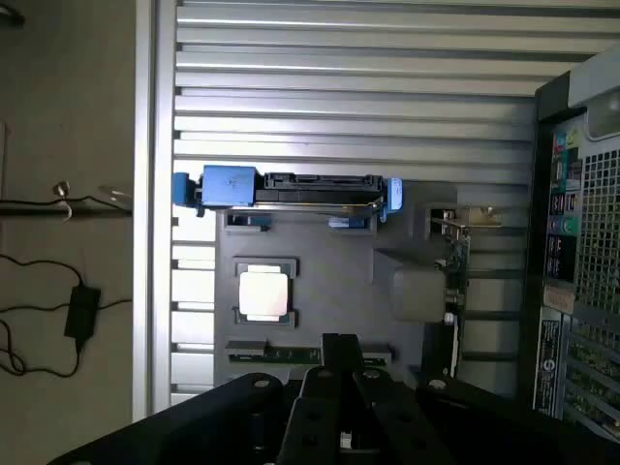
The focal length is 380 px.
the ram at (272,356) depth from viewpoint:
34.0 centimetres.
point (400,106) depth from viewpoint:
34.6 centimetres.
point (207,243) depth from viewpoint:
35.7 centimetres.
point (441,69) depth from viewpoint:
34.3 centimetres.
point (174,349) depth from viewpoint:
36.3 centimetres.
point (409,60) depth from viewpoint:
34.4 centimetres.
